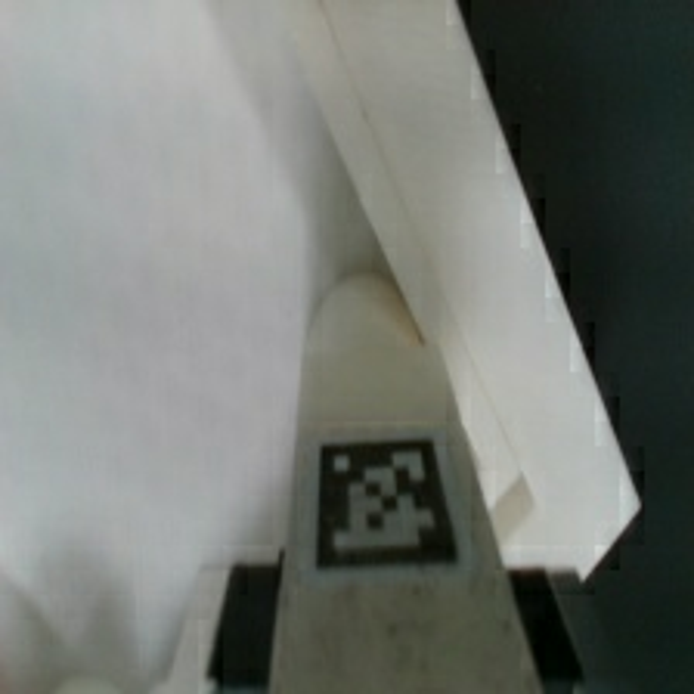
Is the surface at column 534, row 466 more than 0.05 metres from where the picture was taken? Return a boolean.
True
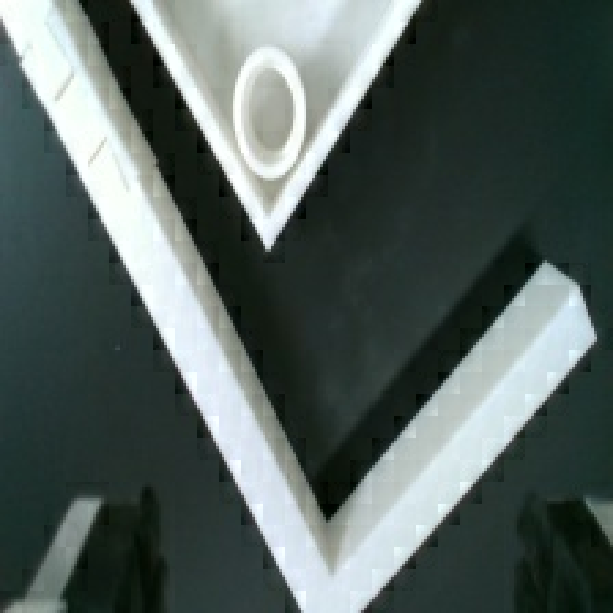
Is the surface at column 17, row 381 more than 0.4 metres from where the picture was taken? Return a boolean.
False
